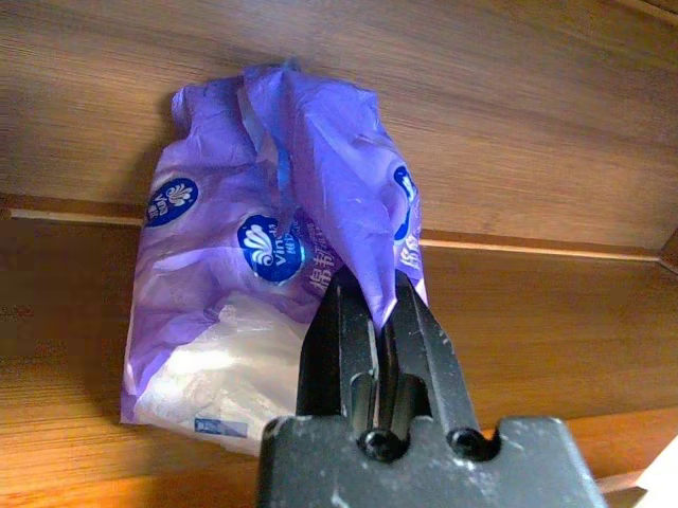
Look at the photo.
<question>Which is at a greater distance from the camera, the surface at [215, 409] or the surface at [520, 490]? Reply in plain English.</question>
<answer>The surface at [215, 409] is the farther one.</answer>
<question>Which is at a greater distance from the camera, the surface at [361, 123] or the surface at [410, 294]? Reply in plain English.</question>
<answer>The surface at [361, 123] is the farther one.</answer>
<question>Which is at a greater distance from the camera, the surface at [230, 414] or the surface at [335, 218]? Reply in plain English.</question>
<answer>The surface at [230, 414] is the farther one.</answer>
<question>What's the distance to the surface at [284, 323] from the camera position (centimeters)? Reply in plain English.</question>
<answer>It's 11.8cm away.</answer>
